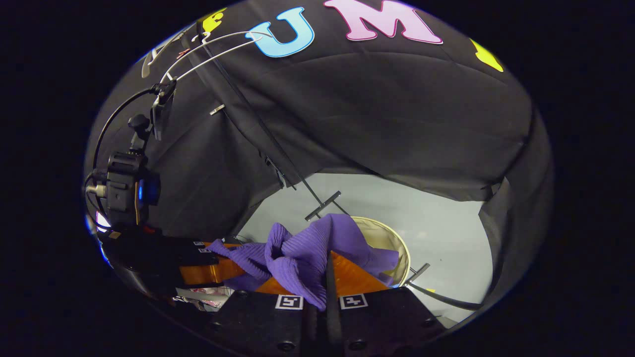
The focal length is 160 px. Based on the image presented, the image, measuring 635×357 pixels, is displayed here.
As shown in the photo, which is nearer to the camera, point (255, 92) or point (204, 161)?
point (255, 92)

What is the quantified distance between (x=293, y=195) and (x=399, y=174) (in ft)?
2.431

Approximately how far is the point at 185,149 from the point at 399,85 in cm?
122.0

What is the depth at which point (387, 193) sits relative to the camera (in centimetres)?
83.0

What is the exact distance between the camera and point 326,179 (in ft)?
3.537

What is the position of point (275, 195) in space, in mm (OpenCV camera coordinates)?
(-350, 119, 1236)

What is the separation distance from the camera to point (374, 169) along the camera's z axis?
88.9 cm

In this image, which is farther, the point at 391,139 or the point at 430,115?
the point at 391,139

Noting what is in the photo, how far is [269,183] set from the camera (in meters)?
1.283

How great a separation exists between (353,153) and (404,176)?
33.1 centimetres

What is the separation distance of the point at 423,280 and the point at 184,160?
5.111 feet

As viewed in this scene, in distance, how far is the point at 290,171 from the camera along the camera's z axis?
114.0 cm

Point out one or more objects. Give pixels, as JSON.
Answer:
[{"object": "hanger", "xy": [214, 46]}]

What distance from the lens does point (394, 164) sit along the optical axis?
78.2cm

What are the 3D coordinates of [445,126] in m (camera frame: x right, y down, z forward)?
(0.507, -0.255, 0.443)

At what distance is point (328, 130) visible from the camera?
0.768 m

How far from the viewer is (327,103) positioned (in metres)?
0.621

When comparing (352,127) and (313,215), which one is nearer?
(352,127)
